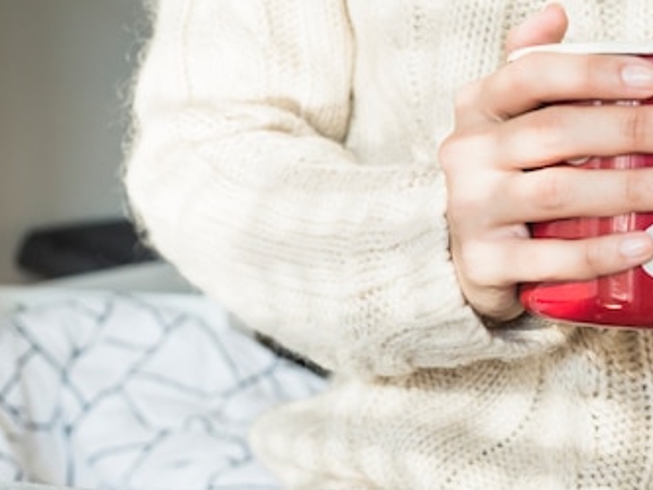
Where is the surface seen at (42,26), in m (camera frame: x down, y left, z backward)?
(-0.35, 0.46, -2.17)

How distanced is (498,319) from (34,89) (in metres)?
1.72

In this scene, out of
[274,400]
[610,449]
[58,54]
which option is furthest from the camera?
[58,54]

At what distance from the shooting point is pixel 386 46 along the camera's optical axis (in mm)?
689

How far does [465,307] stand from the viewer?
1.77 ft

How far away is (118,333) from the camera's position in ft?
5.06

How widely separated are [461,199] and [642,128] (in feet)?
0.33

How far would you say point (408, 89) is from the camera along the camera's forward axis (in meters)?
0.67

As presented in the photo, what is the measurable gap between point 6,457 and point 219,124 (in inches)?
30.5

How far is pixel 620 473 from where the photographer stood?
578mm

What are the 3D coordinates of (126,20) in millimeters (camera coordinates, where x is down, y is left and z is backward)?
(-399, 354, -2372)

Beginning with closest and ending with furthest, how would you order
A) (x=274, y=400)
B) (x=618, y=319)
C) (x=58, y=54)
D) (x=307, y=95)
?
(x=618, y=319) → (x=307, y=95) → (x=274, y=400) → (x=58, y=54)

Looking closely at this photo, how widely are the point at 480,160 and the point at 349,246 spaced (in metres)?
0.12

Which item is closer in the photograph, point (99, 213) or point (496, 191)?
point (496, 191)

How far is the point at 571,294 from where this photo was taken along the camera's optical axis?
1.52 feet

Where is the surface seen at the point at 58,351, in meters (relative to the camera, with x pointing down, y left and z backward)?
(0.12, 0.30, -1.51)

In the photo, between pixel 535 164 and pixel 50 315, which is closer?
pixel 535 164

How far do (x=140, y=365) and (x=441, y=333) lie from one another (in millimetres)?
987

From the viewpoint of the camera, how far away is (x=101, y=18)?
2.32 m

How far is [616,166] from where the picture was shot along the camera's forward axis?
1.45 ft

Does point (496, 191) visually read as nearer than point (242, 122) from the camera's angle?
Yes

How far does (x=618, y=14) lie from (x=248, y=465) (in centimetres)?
74

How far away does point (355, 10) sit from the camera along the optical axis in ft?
2.35
